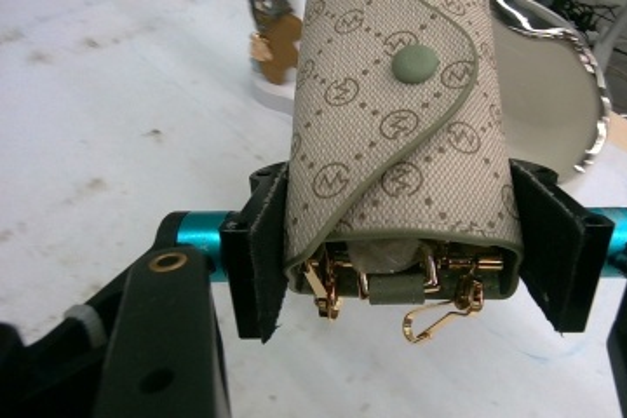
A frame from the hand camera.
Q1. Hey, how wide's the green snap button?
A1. 1.1cm

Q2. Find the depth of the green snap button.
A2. 9.2cm

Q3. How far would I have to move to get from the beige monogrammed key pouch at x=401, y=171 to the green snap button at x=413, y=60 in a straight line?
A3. 2.8cm

